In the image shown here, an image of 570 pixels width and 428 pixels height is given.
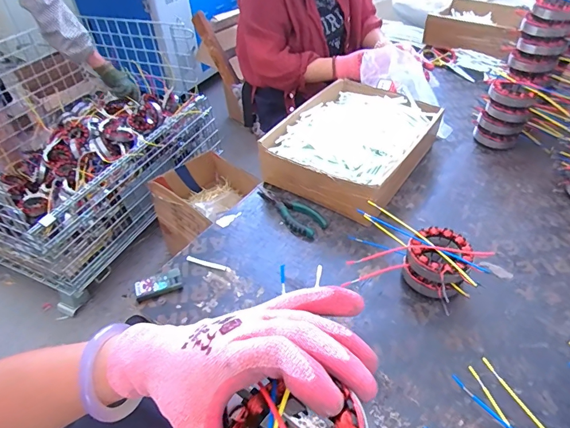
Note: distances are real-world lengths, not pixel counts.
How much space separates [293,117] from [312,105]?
0.223 feet

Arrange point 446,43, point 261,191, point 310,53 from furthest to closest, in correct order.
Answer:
point 446,43 → point 310,53 → point 261,191

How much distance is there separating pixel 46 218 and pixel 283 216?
0.72 m

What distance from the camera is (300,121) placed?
76.3 cm

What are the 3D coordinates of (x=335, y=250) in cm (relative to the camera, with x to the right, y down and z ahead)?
(8.2, 5.9, 63.5)

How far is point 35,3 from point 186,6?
87.5 centimetres

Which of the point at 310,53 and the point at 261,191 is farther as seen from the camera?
the point at 310,53

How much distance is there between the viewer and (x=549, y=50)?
29.82 inches

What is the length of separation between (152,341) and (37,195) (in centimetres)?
126.4

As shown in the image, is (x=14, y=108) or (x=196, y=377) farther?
(x=14, y=108)

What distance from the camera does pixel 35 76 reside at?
156.8cm

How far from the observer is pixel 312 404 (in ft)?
0.66

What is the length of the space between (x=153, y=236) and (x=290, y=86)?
31.00 inches

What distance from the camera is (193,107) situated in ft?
4.72

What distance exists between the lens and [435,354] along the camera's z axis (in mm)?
500

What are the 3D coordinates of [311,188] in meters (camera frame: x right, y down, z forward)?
(0.046, -0.045, 0.695)

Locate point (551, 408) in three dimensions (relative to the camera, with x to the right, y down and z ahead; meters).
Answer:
(0.305, 0.222, 0.448)

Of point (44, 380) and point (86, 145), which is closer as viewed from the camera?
point (44, 380)

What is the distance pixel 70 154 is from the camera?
132.8 cm

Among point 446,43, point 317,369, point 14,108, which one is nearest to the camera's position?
point 317,369

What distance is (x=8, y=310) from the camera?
133.0cm

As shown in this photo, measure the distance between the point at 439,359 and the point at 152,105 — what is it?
1.21m

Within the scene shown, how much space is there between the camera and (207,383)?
23.0 cm
